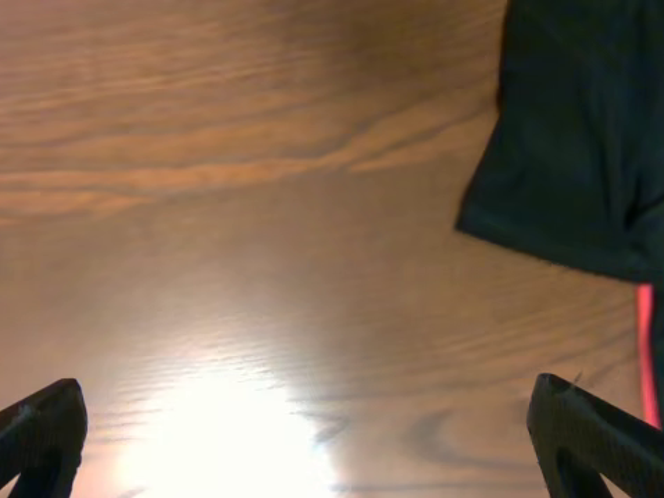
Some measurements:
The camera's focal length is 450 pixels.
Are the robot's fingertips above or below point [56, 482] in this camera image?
above

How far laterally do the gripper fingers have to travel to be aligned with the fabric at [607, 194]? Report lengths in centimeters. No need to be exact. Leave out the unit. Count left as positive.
-21

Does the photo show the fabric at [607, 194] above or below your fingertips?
above

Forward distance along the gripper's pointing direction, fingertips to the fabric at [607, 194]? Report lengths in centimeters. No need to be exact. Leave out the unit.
23

